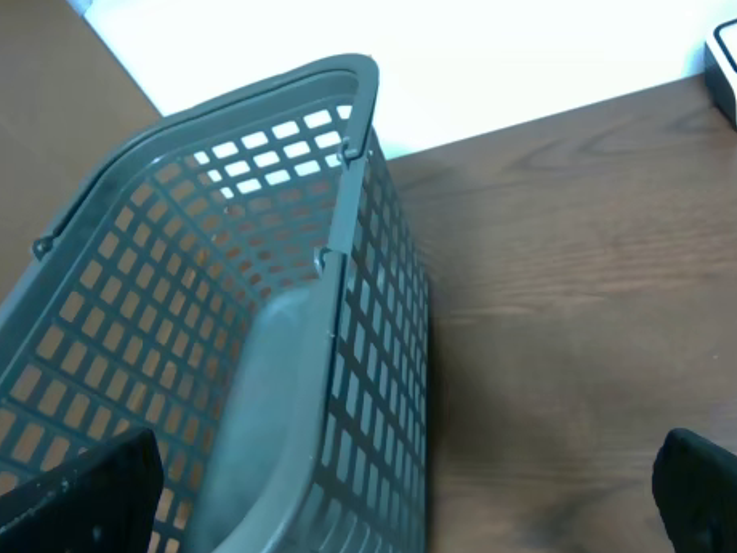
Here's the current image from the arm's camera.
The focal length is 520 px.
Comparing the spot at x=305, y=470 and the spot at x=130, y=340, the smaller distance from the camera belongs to the spot at x=305, y=470.
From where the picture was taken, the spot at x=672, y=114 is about 0.633 metres away.
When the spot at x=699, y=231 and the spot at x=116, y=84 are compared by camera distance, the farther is the spot at x=116, y=84.
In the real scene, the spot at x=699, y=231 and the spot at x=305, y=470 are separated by 0.489 metres, point to point.
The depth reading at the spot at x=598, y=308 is 0.503 metres.
